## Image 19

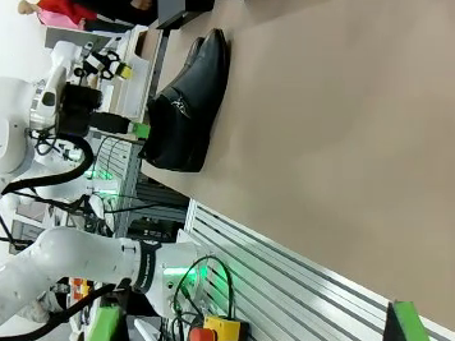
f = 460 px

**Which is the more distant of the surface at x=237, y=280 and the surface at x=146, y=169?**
surface at x=146, y=169

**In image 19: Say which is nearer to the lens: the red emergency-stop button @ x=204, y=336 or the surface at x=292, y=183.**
surface at x=292, y=183

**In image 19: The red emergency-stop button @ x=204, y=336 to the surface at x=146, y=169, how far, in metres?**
0.516

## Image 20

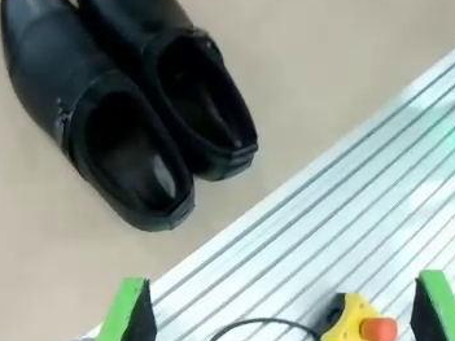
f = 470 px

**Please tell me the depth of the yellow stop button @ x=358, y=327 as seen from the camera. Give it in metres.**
0.587

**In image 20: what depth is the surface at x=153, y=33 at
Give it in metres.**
0.364

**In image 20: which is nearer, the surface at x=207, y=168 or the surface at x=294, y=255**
surface at x=207, y=168

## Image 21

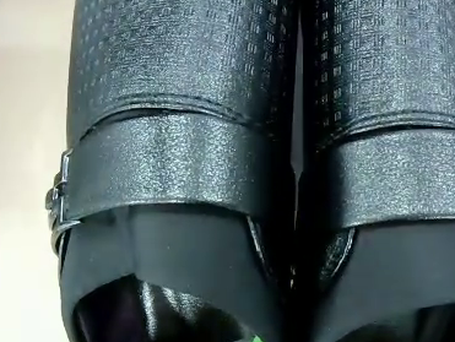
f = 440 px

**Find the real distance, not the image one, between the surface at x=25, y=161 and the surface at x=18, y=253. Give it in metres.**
0.083

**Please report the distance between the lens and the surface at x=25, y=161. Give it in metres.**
0.369

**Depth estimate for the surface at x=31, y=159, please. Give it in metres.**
0.369

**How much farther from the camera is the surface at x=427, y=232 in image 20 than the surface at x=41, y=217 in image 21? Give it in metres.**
0.344

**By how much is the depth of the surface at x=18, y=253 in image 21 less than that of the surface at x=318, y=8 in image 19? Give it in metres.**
0.213

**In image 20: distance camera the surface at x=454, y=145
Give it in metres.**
0.737

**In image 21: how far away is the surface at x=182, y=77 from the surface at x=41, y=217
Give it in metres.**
0.308

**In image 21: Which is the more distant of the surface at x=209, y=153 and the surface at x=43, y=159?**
surface at x=43, y=159

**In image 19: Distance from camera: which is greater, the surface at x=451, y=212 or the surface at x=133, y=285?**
surface at x=133, y=285

